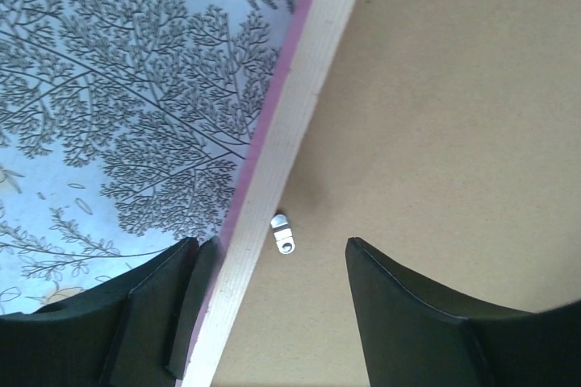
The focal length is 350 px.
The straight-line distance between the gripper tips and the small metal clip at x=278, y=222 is 2.2 centimetres.
